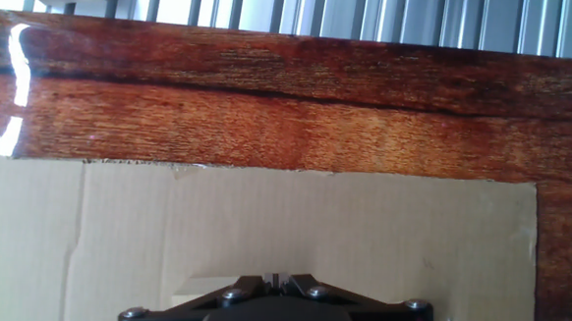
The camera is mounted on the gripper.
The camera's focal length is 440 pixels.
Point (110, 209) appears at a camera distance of 0.412 m.
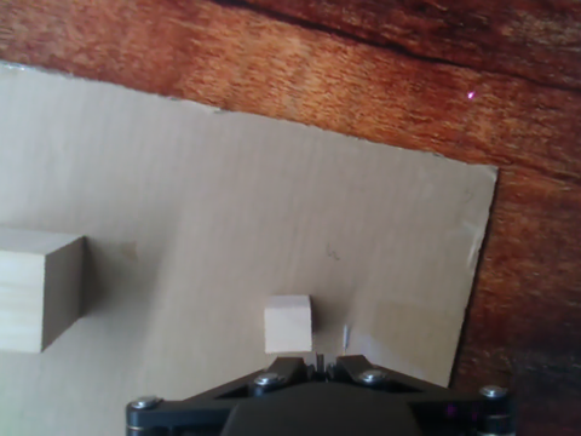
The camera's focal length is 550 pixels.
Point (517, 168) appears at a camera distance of 0.374 m.
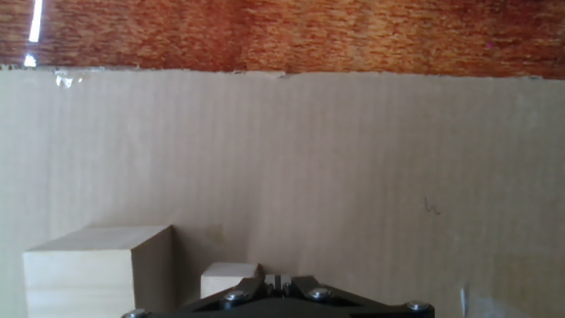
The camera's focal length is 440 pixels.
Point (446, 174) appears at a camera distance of 0.270 m.
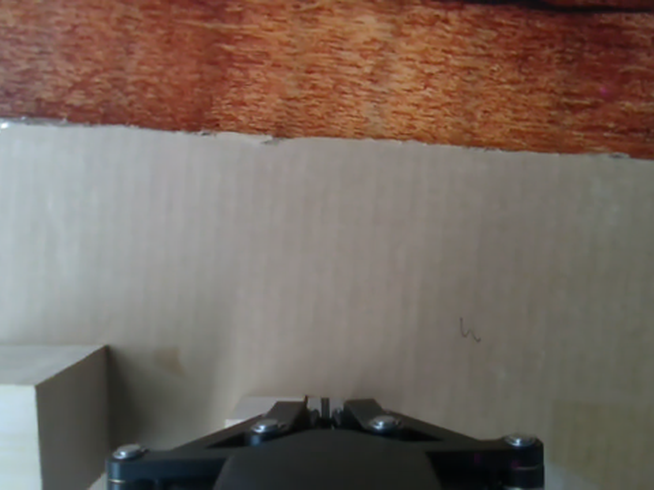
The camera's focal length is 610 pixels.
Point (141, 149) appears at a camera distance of 0.281 m.
